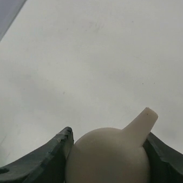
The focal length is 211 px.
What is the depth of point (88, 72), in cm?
55.3
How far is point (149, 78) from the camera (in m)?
0.504
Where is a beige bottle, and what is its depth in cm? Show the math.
Location: (108, 178)
Opposite edges: (67, 156), (149, 167)
Size in the image = √((149 − 67)² + (167 − 156)²) = 83 px
Physical size ≈ 4.2 cm
Distance from the camera = focal length × physical size ÷ size in the image = 211 × 4.2 ÷ 83 = 10.7 cm
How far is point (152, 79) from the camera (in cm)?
50.1
